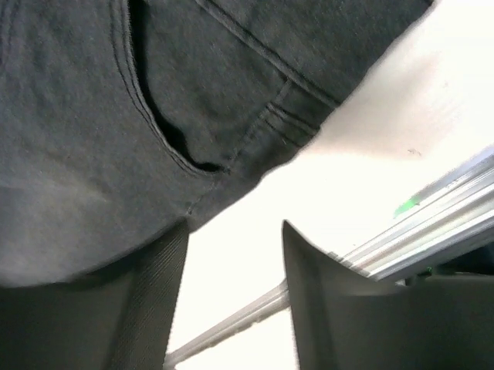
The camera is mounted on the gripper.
Forward distance along the approach axis, fingertips to the pocket seen at (178, 147)? Roughly is fine. Spell it out.
Answer: Five centimetres
Tell me whether the pocket seen at (178, 147) is left or right of the end effector.
Answer: Left
